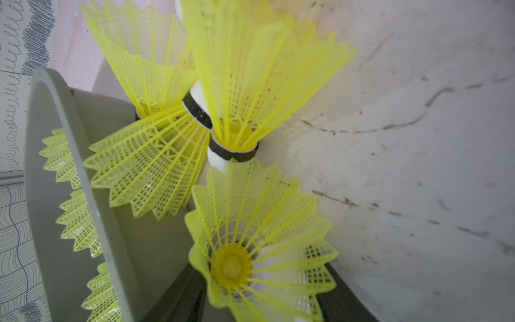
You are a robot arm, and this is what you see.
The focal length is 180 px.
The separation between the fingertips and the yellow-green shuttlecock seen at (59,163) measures eighteen centimetres.
